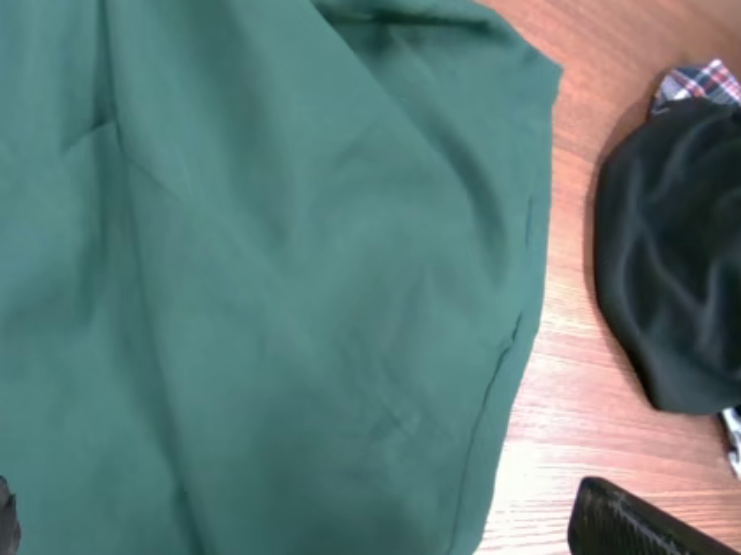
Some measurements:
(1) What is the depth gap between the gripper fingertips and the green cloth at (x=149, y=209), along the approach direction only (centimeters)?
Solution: 17.6 cm.
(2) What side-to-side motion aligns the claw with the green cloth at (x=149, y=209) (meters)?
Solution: Left: 0.066 m.
